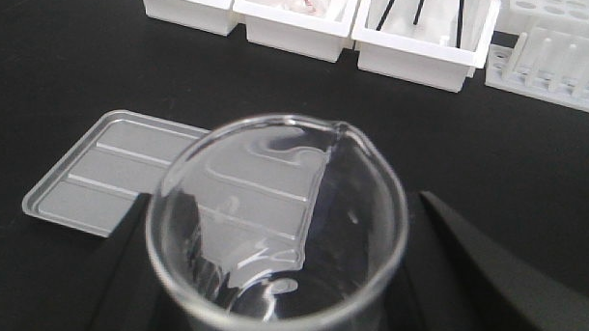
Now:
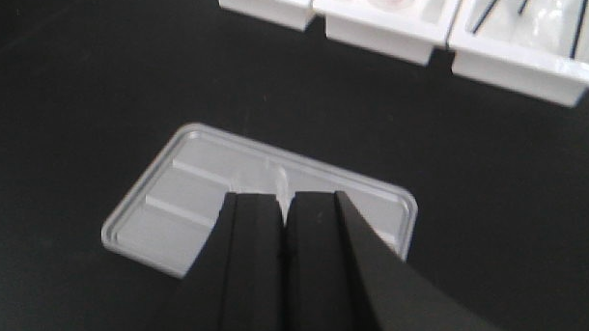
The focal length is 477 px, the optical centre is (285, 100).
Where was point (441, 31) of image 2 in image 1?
[345, 27]
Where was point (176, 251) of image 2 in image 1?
[99, 216]
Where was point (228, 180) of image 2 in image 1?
[151, 157]
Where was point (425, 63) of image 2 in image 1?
[335, 60]
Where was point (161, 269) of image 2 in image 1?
[83, 232]
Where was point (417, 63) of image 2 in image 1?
[328, 60]
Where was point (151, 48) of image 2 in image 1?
[77, 51]
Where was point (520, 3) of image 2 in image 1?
[414, 15]
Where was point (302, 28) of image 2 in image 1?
[225, 33]
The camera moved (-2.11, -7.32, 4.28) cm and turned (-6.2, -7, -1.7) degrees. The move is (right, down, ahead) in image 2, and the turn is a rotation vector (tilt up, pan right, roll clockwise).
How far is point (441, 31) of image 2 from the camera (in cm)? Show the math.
Match in image 1: (345, 27)
Lens distortion: small
With the camera's turn undone = (345, 27) rotated by (6.2, 7, 1.7) degrees = (411, -27)
Shift in y = -27 - 31 = -58 px
Pixels from centre = -27 - 100 = -127 px
Depth = (focal length * move down - pixels from centre * move ahead) / shift = (477 * (-7.32) - (-127) * 4.28) / (-58) = (-3491.64 - (-543.56)) / (-58) = -2948.08 / (-58) = 50.8 cm
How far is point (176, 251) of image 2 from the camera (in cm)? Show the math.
Match in image 1: (99, 216)
Lens distortion: small
With the camera's turn undone = (99, 216) rotated by (6.2, 7, 1.7) degrees = (164, 155)
Shift in y = 155 - 251 = -96 px
Pixels from centre = 155 - 100 = 55 px
Depth = (focal length * move down - pixels from centre * move ahead) / shift = (477 * (-7.32) - 55 * 4.28) / (-96) = (-3491.64 - 235.4) / (-96) = -3727.04 / (-96) = 38.8 cm
